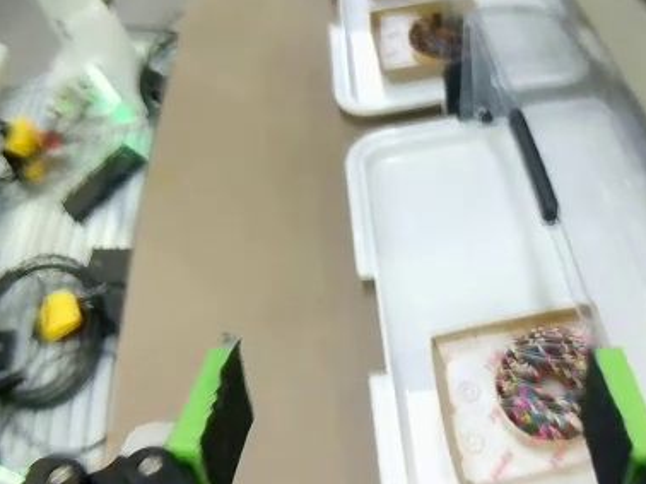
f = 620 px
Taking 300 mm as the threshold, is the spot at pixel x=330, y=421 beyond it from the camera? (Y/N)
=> Y
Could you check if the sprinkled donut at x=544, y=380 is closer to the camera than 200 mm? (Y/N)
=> N
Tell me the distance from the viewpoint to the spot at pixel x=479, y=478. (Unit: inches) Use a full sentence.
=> Measured from the camera, the spot at pixel x=479, y=478 is 17.7 in away.
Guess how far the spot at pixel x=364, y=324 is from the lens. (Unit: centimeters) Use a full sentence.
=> The camera is separated from the spot at pixel x=364, y=324 by 56.0 cm.
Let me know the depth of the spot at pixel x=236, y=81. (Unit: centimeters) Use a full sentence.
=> Measured from the camera, the spot at pixel x=236, y=81 is 81.3 cm away.
